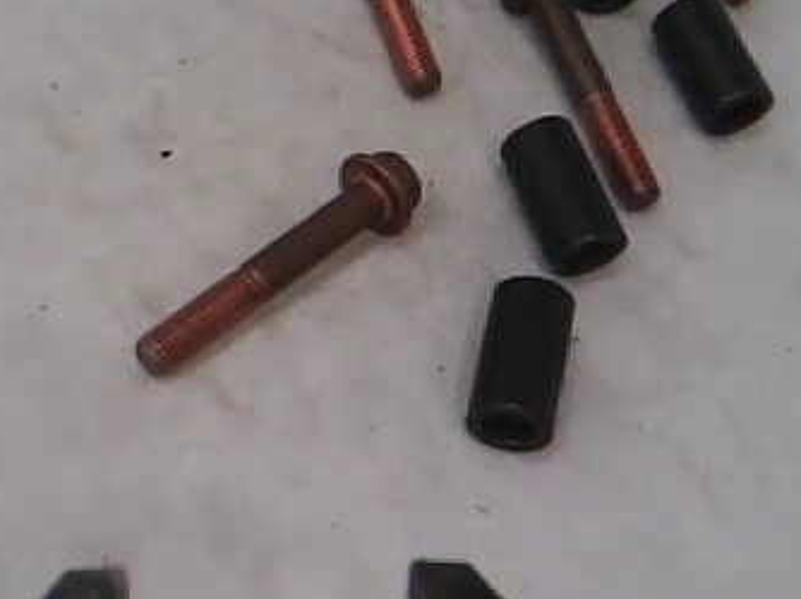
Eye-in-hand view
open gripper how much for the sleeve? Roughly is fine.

~2 cm

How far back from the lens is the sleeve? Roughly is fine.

~25 cm

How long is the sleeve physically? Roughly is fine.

~4 cm

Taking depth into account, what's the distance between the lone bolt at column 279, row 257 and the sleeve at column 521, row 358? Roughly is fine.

~6 cm

